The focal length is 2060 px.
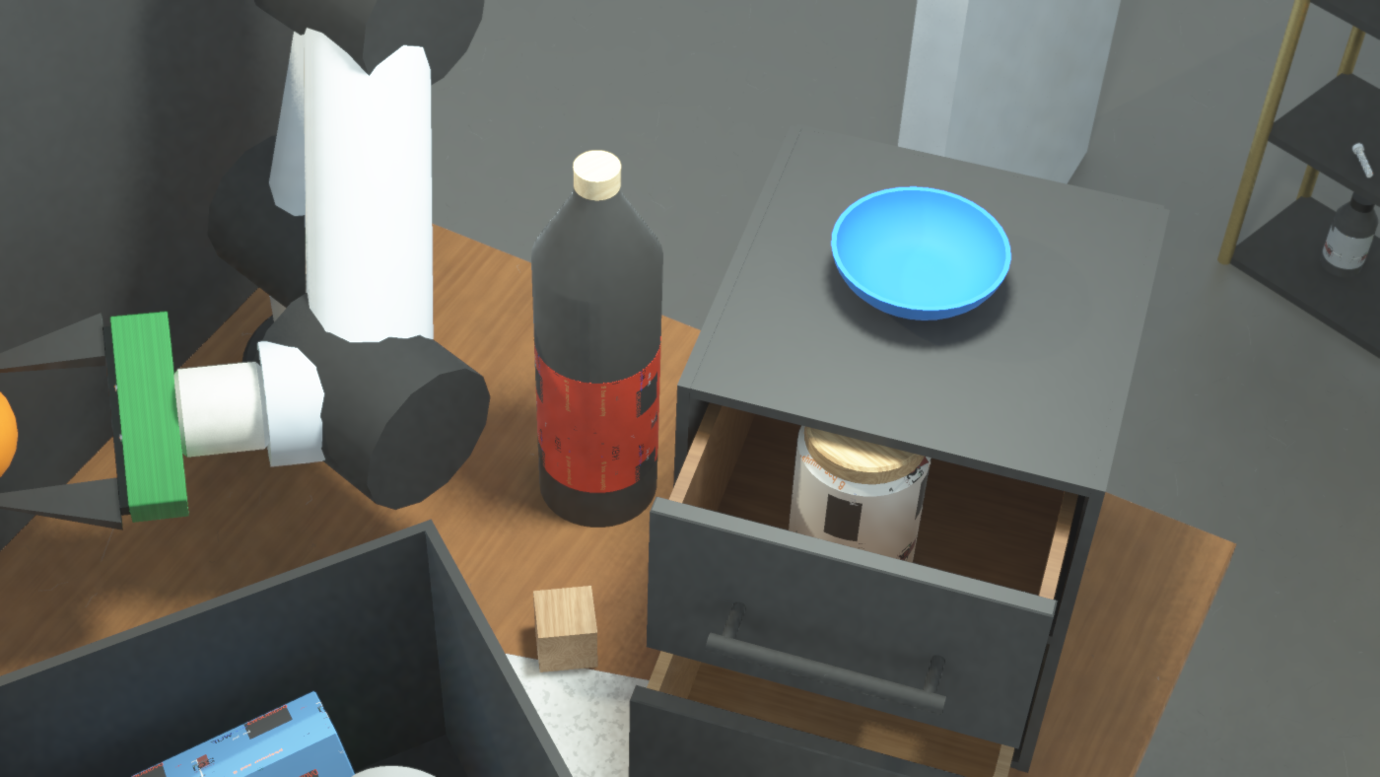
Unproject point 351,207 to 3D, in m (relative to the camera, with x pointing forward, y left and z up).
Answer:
(1.342, 0.220, 0.118)

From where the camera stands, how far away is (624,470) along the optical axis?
1.473 m

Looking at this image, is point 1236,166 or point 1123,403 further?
point 1236,166

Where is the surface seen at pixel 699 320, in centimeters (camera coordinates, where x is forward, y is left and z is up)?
(257.3, -1.2, 8.4)

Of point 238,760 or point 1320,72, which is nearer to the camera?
point 238,760

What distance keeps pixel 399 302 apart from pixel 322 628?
0.756ft

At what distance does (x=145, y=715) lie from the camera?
3.999 ft

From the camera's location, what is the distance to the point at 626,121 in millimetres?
2830

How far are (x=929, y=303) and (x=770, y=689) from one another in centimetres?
31.0

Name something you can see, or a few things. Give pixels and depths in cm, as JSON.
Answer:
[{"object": "bowl", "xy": [920, 252], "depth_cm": 129.1}]

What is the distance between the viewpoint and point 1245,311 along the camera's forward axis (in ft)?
8.575

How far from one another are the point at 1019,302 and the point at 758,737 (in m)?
0.309

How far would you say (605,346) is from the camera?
1374 millimetres

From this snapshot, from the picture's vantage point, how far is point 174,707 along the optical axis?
1.227 m

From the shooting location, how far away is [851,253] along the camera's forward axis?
4.187ft

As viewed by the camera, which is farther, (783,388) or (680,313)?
(680,313)

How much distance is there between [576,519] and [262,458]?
0.245 meters

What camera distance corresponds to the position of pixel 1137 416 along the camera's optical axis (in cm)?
248.5
